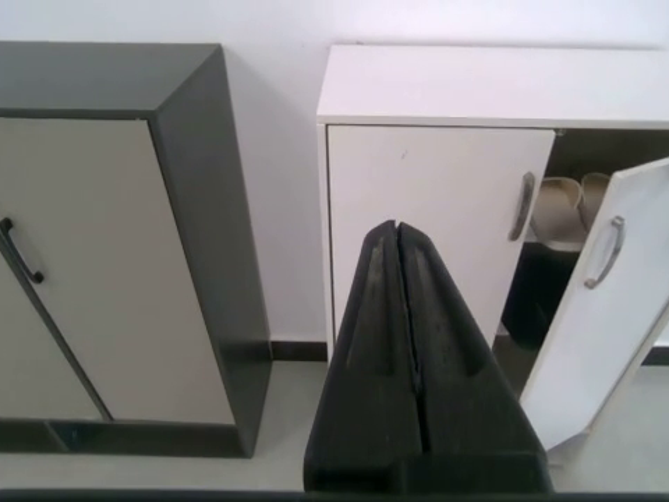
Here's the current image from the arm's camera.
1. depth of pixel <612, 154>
Roughly 71.2 cm from the viewpoint.
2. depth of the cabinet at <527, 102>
Roughly 50.6 cm from the viewpoint.
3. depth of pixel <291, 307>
Roughly 102.8 cm from the viewpoint.
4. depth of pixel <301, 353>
Roughly 111.5 cm from the viewpoint.
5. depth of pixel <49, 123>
Roughly 51.7 cm from the viewpoint.
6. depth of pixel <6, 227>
Roughly 59.9 cm from the viewpoint.
